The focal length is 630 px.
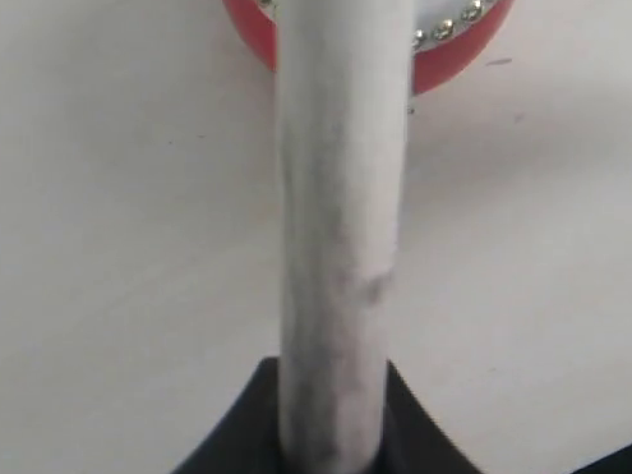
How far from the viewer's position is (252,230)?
34.1 cm

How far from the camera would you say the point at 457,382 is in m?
0.339

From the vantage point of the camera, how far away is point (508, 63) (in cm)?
33.8

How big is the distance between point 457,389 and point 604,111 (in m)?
0.168

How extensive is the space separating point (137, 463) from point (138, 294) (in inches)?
3.57

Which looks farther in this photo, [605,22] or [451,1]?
[605,22]

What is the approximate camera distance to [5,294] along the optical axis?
0.343m

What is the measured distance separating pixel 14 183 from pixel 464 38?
0.804 ft

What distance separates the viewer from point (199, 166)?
1.122ft

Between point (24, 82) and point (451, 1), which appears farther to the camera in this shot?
point (24, 82)

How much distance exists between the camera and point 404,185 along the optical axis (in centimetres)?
33.9

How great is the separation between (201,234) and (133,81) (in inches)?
3.56

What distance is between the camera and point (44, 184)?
1.126 ft

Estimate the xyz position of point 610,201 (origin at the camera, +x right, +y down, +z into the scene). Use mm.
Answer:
(158, -19, 337)

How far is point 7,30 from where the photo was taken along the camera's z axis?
0.344m

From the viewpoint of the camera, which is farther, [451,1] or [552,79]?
[552,79]

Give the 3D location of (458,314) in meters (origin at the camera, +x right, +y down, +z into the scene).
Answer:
(0.077, 0.042, 0.338)

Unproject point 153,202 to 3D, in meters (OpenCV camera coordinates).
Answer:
(-0.088, -0.019, 0.342)

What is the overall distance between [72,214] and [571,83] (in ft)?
0.911

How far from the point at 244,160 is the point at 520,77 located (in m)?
0.155

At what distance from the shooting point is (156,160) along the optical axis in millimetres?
342
